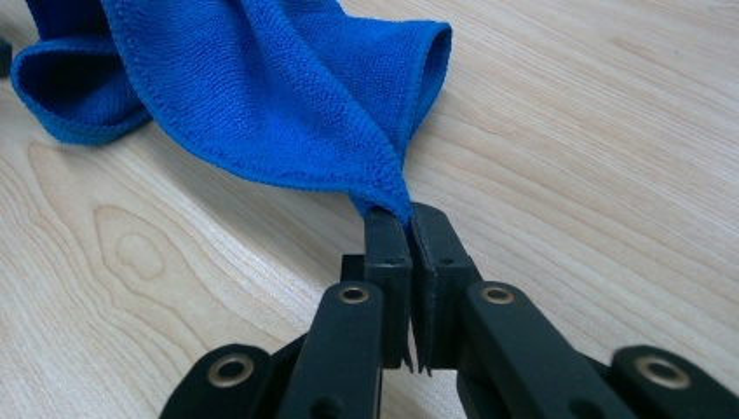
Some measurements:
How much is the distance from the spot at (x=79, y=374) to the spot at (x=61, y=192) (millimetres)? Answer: 79mm
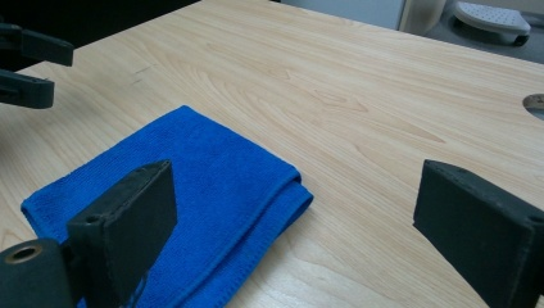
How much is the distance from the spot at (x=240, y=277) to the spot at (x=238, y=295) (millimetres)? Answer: 13mm
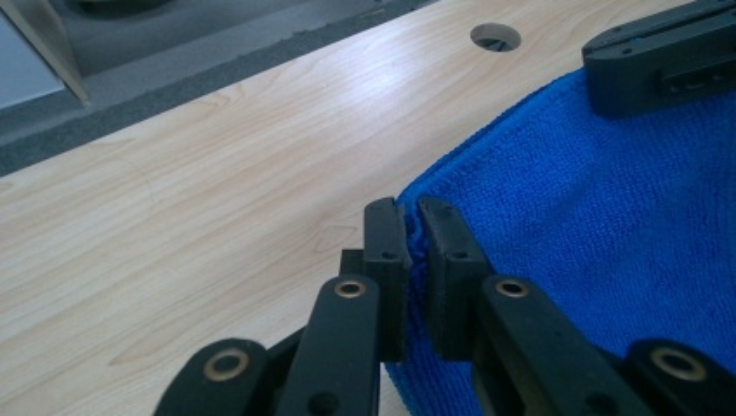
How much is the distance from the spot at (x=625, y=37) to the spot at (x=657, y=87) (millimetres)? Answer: 21mm
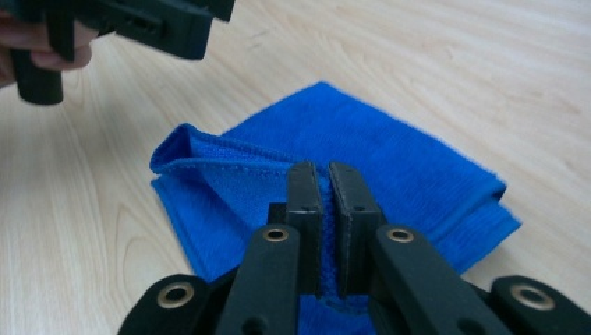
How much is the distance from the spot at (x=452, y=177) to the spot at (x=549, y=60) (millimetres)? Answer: 185mm
